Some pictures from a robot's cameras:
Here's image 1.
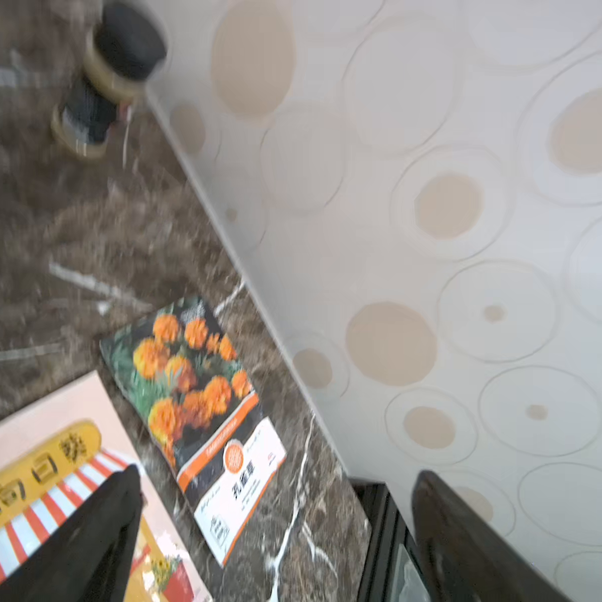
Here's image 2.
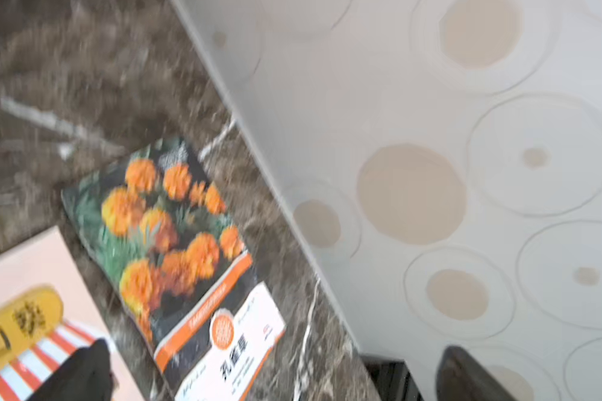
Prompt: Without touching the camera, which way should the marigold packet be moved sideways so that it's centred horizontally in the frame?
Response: Right.

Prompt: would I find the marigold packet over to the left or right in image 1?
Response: Left.

